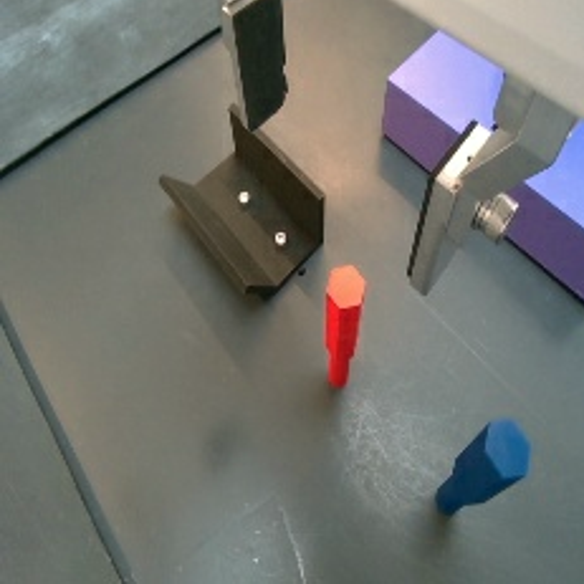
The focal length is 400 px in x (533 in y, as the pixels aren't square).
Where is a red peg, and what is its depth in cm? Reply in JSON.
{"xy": [342, 324], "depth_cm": 22.9}
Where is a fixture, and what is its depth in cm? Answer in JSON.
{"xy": [249, 218], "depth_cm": 36.4}
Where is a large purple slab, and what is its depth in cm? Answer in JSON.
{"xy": [443, 97], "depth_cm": 36.3}
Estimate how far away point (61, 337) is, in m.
0.319
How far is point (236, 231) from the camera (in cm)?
35.8
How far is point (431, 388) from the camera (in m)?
0.302
